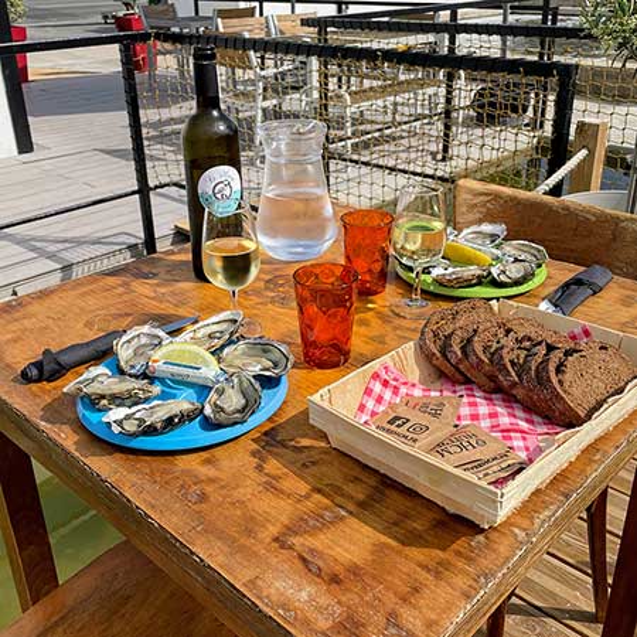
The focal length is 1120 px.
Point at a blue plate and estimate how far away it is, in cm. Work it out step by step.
Position in the image: (190, 429)
Opposite edges: (84, 425), (282, 404)
Size in pixels = √((282 − 84)² + (425 − 404)²) = 199 px
Real size ≈ 20.3 cm
Depth = focal length × real size / size in pixels = 1120 × 20.3 / 199 = 114.3 cm
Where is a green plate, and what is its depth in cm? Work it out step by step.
Position in the image: (474, 289)
Opposite edges: (398, 275), (540, 285)
Size in pixels = √((540 − 398)² + (285 − 275)²) = 142 px
Real size ≈ 18.1 cm
Depth = focal length × real size / size in pixels = 1120 × 18.1 / 142 = 142.8 cm
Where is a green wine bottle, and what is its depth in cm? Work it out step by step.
Position in the image: (210, 152)
Opposite edges: (204, 279), (210, 47)
Size in pixels = √((210 − 204)² + (279 − 47)²) = 232 px
Real size ≈ 29.6 cm
Depth = focal length × real size / size in pixels = 1120 × 29.6 / 232 = 142.9 cm
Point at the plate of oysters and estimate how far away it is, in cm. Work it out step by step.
Position in the image: (183, 385)
Opposite edges: (78, 405), (290, 365)
Size in pixels = √((290 − 78)² + (405 − 365)²) = 216 px
Real size ≈ 22.8 cm
Depth = focal length × real size / size in pixels = 1120 × 22.8 / 216 = 118.2 cm
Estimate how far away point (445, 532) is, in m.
1.019
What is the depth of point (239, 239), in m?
1.367
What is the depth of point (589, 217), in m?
1.693
